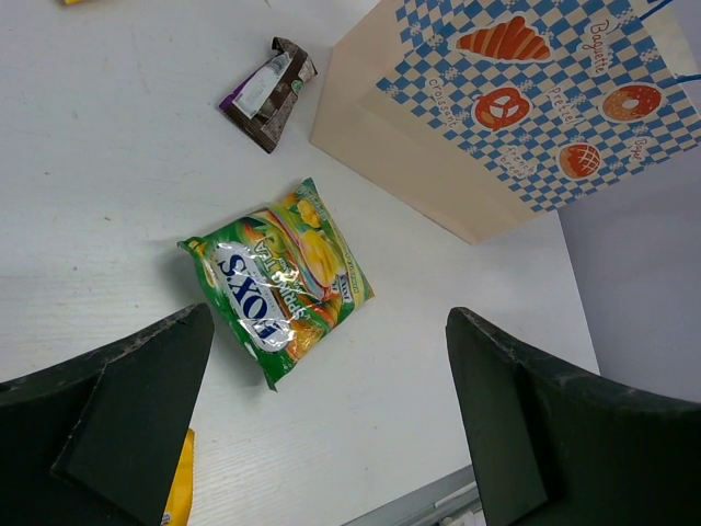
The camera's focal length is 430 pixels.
### Would you say pixel 523,41 or pixel 159,479 is farther from the camera?
pixel 523,41

### What distance is pixel 29,25 from the camera at in inches? Leave out the unit.
12.2

### whats closer to the camera pixel 492,416 or pixel 544,176
pixel 492,416

### Tell me how far into the scene pixel 472,380 sits, measured from the camera. Answer in inches. Leave out the unit.
4.7

### From the camera, how far is pixel 518,374 in inches? Leave out the unit.
3.5

